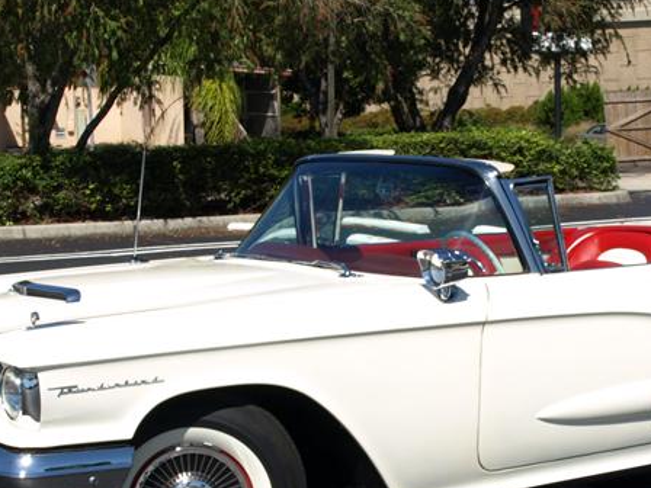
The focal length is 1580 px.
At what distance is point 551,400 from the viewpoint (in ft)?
19.0

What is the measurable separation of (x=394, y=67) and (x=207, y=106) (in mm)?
6849

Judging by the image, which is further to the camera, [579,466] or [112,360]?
[579,466]

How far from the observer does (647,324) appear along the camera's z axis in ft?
19.7

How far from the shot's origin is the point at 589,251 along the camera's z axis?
6900 mm

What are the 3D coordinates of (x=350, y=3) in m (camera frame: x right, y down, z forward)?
(0.40, -3.64, 24.29)

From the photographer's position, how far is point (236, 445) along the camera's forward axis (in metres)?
5.26

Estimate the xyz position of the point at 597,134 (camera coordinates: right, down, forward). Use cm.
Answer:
(708, -286, 4097)

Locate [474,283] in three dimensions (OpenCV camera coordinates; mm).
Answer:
(544, 145, 5760)

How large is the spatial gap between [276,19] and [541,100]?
2805cm

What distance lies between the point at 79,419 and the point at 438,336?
134 cm

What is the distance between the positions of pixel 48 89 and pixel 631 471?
56.9 ft

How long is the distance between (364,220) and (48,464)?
1.96 meters

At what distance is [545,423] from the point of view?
5.77 m

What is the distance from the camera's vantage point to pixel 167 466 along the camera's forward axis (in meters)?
5.23

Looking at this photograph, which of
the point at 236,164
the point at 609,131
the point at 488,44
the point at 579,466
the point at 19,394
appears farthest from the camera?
the point at 609,131

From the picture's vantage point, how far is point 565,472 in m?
5.88

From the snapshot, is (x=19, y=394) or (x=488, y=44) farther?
(x=488, y=44)

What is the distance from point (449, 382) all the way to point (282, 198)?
1.46m

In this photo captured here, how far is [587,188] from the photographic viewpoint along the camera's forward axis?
26.1 m

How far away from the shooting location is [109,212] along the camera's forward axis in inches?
897

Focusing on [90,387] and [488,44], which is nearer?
[90,387]

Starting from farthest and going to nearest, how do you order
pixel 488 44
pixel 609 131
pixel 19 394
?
pixel 609 131 → pixel 488 44 → pixel 19 394
